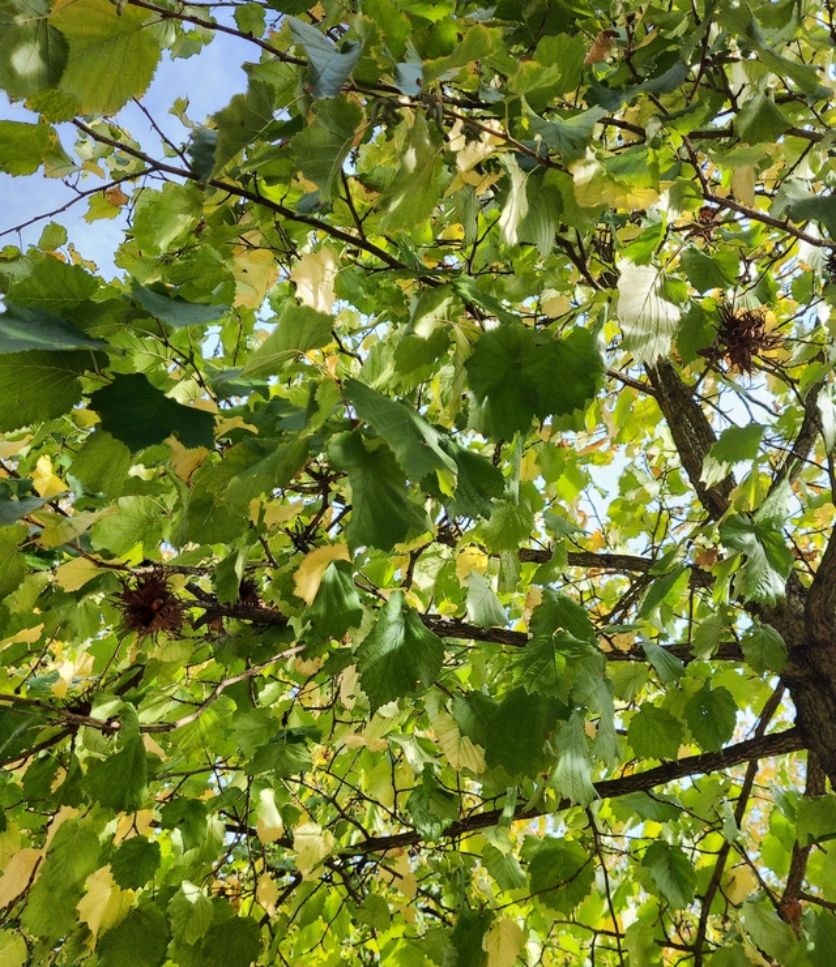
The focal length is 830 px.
(1) What is the distance between the brown branch seen at (606, 787) and the green leaf seen at (149, 415), measured point to point? Measure in cm.
Solution: Roughly 102.2 centimetres.
(2) Q: distance between the spot at pixel (20, 58) and the pale yellow leaf seen at (68, 525)? Measure in cm.
Solution: Roughly 49.6 centimetres.
(3) Camera-wise, the pale yellow leaf seen at (68, 525) or the brown branch seen at (606, 787), which is closer?
Solution: The pale yellow leaf.
(4) Tell me the distance from the viewpoint to the green leaf seen at (149, 415). Measure in cm.
Solution: Roughly 75.1 centimetres.
